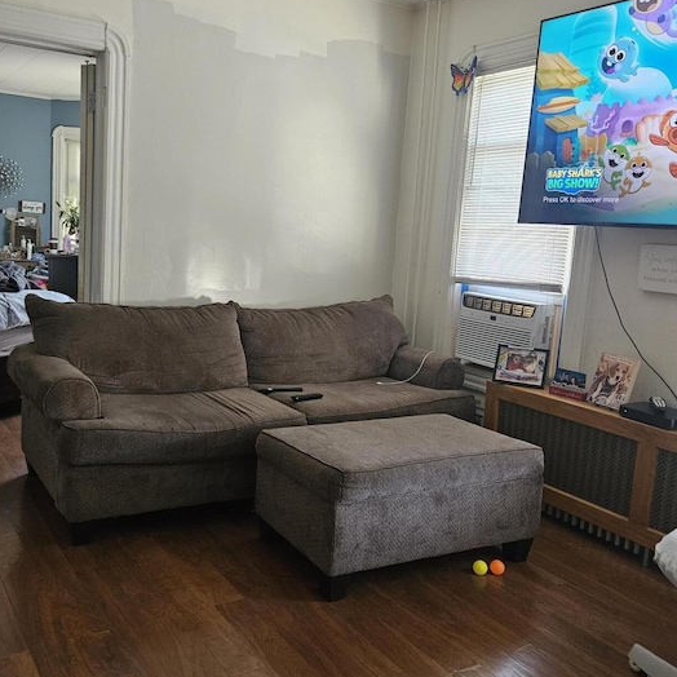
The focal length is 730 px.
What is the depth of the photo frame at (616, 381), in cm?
320.1
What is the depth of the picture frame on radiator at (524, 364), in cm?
358.6
